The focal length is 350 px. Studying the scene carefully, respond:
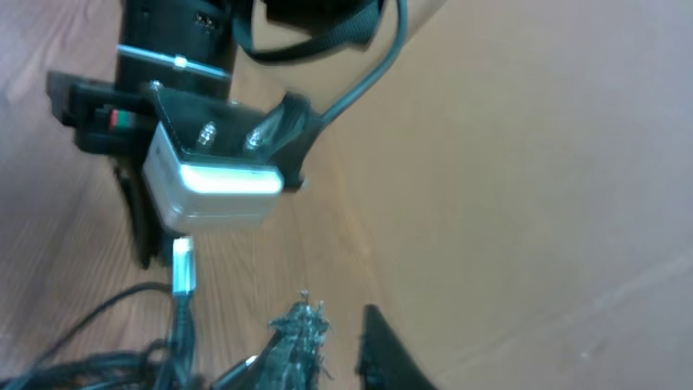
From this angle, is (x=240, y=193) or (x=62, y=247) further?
(x=62, y=247)

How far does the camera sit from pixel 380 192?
71.2cm

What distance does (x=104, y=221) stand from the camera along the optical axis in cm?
35.5

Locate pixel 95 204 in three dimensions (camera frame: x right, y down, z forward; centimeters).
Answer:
(-25.7, 1.1, 36.1)

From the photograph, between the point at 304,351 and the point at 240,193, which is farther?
the point at 240,193

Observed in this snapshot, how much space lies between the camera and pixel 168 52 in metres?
0.16

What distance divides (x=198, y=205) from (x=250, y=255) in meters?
0.35

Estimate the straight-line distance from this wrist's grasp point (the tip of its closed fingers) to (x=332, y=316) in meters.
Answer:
0.41

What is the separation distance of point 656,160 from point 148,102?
19.71 inches

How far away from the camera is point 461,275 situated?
1.688ft

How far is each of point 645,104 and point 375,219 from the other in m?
0.44

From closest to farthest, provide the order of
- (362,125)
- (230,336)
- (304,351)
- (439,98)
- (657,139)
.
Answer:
(304,351)
(230,336)
(657,139)
(439,98)
(362,125)

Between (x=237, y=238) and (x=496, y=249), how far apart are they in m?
0.35

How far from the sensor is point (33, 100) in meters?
0.39

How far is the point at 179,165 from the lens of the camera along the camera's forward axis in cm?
11.9

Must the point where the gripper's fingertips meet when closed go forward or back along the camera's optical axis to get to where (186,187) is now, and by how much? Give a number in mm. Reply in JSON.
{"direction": "forward", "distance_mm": 23}

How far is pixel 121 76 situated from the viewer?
16.6 cm

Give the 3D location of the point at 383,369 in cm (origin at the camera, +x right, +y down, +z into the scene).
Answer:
(0.7, 3.1, 6.1)

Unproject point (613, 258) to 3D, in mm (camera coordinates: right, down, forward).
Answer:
(300, 72, 387)

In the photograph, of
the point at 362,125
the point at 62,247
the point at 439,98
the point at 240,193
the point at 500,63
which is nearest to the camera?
the point at 240,193

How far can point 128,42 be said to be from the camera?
165 mm

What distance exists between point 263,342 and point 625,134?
495mm

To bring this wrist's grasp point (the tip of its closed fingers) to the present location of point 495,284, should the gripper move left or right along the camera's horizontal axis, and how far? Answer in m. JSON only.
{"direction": "right", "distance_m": 0.205}

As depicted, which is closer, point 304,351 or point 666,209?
point 304,351

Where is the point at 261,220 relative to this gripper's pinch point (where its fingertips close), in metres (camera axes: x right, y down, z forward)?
(-0.035, -0.023, 0.054)

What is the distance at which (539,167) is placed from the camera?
48.9 centimetres

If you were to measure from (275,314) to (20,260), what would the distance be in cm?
24.4
